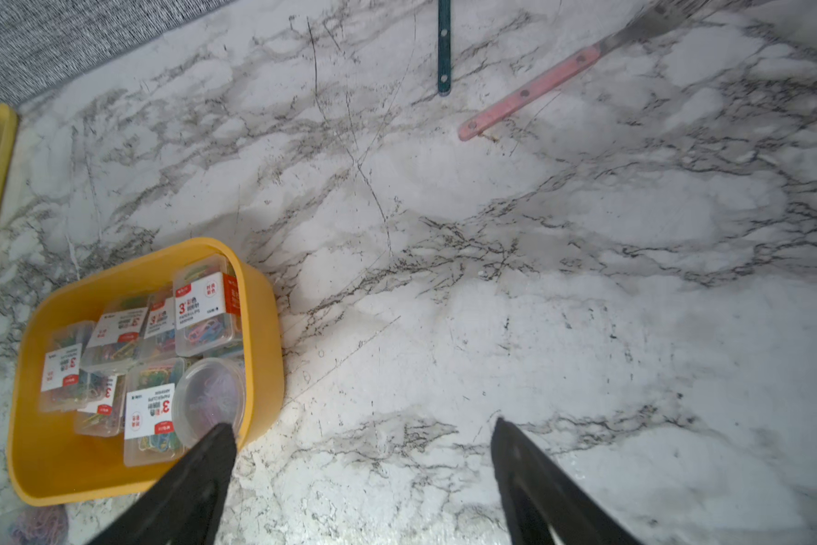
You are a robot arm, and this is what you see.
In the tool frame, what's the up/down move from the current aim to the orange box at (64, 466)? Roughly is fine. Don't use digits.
eighteen centimetres down
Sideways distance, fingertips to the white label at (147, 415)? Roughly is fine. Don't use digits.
seventeen centimetres left
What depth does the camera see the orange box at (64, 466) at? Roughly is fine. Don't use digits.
twenty-seven centimetres
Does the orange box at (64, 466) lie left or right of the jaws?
left
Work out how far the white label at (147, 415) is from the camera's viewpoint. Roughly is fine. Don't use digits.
twenty-four centimetres
